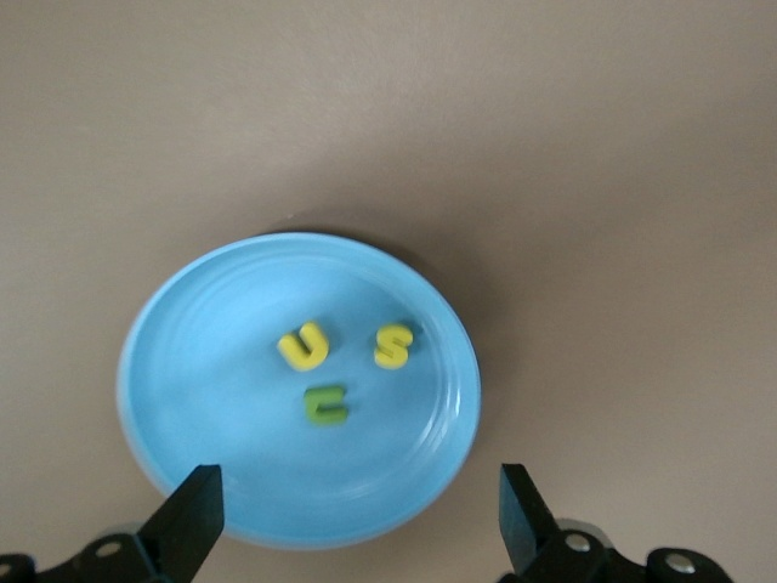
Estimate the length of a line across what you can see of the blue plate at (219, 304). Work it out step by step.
True size ≈ 19.7 cm
Edge pixels: (151, 299), (451, 480)
Size in the image = √((451 - 151)² + (480 - 299)²) = 350 px
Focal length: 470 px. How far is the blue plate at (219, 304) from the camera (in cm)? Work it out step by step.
Depth = focal length · true size / size in the image = 470 · 19.7 / 350 = 26.5 cm
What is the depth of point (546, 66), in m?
0.238
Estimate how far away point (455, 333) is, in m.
0.259
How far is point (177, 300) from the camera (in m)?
0.247
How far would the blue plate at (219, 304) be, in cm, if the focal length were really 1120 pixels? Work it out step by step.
Depth = focal length · true size / size in the image = 1120 · 19.7 / 350 = 63.0 cm
